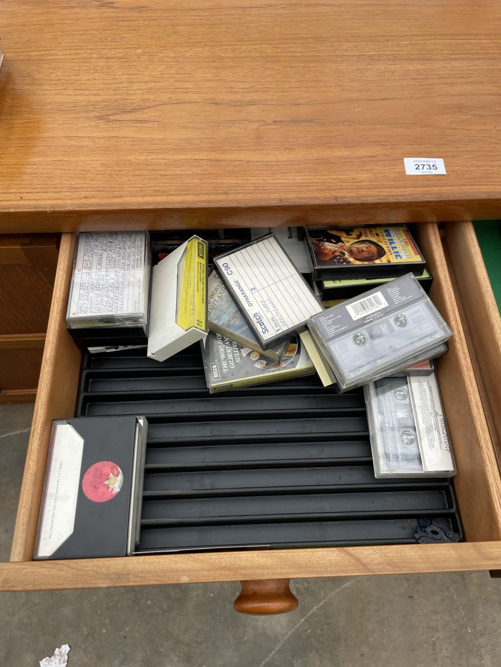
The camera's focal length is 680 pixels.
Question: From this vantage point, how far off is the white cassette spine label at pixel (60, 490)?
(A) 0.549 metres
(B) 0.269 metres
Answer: A

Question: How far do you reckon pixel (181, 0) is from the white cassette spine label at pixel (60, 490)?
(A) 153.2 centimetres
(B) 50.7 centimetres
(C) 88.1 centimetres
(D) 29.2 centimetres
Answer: B

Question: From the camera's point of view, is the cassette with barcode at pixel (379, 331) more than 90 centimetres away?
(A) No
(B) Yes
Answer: A

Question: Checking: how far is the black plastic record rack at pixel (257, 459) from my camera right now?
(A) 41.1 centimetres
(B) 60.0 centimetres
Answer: B

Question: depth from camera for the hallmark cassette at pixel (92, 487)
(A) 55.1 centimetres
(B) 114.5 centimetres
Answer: A

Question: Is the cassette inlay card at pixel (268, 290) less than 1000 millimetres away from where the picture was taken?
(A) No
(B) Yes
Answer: B

